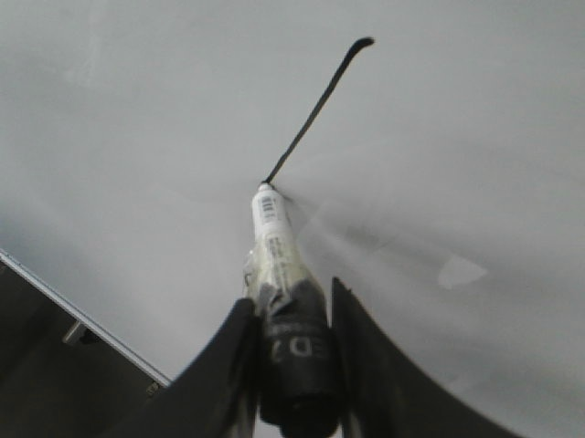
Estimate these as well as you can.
- closer one (the spot at (569, 243), the spot at (253, 404)): spot at (253, 404)
- 3D distance between the spot at (260, 126) and the spot at (565, 336) (millimetres): 149
- distance from the spot at (569, 243) to the spot at (203, 220) (millimetres): 184
